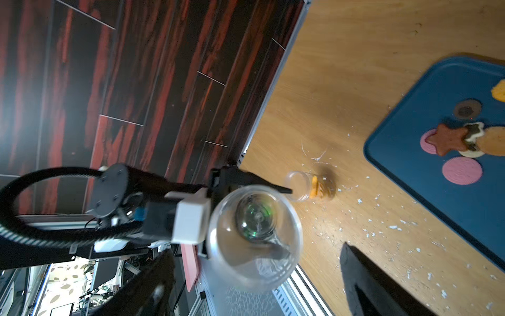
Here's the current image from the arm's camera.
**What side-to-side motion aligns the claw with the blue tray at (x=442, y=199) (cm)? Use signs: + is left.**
-32

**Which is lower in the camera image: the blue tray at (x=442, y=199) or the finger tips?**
the finger tips

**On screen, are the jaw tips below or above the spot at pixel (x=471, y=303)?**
above

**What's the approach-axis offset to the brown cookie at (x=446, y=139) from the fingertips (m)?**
0.22

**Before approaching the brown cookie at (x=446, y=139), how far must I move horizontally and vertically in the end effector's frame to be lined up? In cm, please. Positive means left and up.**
[-32, -2]

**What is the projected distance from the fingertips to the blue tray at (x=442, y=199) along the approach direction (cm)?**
18

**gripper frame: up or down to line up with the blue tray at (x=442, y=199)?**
down

